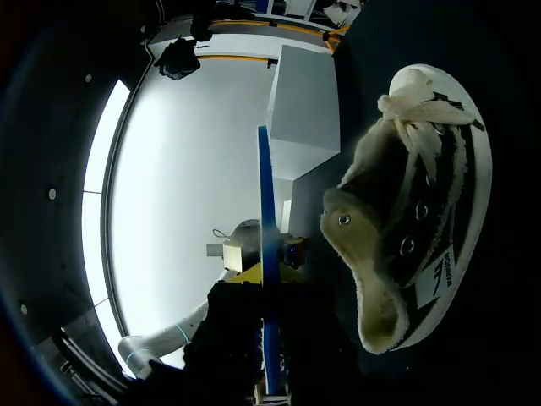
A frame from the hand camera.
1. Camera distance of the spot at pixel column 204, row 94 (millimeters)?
1531 millimeters
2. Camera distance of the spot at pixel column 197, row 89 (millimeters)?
1523 millimeters
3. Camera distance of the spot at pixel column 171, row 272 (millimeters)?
1442 millimeters
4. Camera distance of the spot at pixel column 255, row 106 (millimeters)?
1590 millimeters
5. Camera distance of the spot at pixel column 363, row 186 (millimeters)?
82 millimeters
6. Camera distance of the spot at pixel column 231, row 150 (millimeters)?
1553 millimeters
